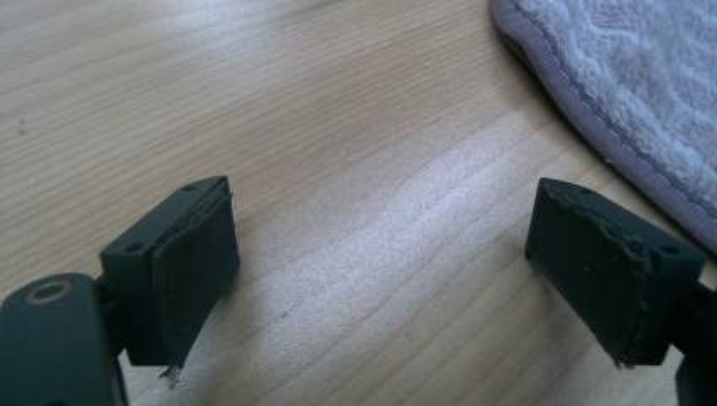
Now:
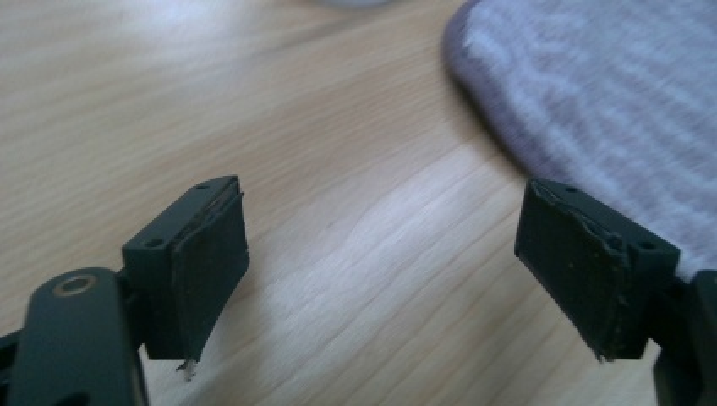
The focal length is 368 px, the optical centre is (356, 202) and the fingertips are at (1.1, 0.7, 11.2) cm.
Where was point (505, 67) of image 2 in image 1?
[564, 21]
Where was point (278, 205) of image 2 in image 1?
[307, 174]
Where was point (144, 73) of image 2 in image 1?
[170, 35]
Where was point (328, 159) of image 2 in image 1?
[363, 126]
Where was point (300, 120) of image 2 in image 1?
[332, 85]
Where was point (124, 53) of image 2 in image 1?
[151, 14]
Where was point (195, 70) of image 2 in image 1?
[221, 32]
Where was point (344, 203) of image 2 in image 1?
[379, 173]
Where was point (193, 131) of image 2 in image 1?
[219, 95]
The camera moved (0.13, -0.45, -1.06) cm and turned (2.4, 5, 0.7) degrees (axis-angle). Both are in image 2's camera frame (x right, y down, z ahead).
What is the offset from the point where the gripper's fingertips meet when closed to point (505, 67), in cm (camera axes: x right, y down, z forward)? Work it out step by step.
Match in image 1: (564, 21)
Lens distortion: small
Without the rotation = (564, 21) rotated by (-2.4, -5, -0.7) degrees = (518, 45)
Parallax in y = 45 − 67 = -22 px
Pixels from centre = 45 − 202 = -157 px
Depth = (focal length × move down − pixels from centre × move ahead) ÷ parallax = (368 × (-0.45) − (-157) × (-1.06)) ÷ (-22) = (-165.6 − 166.42) ÷ (-22) = -332.02 ÷ (-22) = 15.1 cm
Right of the camera = (x − centre x) × depth ÷ focal length = (505 − 356) × 15.1 ÷ 368 = 6.1 cm
Down from the camera = (y − centre y) × depth ÷ focal length = (67 − 202) × 15.1 ÷ 368 = -5.5 cm
Offset = (right, down, depth) − fingertips = (6.1, -5.5, 15.1) − (1.1, 0.7, 11.2) = (5.0, -6.2, 3.9) cm
Between the fingers? no
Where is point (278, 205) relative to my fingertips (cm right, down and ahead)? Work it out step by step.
Match in image 1: (307, 174)
Lens distortion: small
Without the rotation = (307, 174) rotated by (-2.4, -5, -0.7) degrees = (274, 190)
Parallax in y = 190 − 205 = -15 px
Pixels from centre = 190 − 202 = -12 px
Depth = (focal length × move down − pixels from centre × move ahead) ÷ parallax = (368 × (-0.45) − (-12) × (-1.06)) ÷ (-15) = (-165.6 − 12.72) ÷ (-15) = -178.32 ÷ (-15) = 11.9 cm
Right of the camera = (x − centre x) × depth ÷ focal length = (278 − 356) × 11.9 ÷ 368 = -2.5 cm
Down from the camera = (y − centre y) × depth ÷ focal length = (205 − 202) × 11.9 ÷ 368 = 0.1 cm
Offset = (right, down, depth) − fingertips = (-2.5, 0.1, 11.9) − (1.1, 0.7, 11.2) = (-3.6, -0.6, 0.7) cm
Between the fingers? maybe
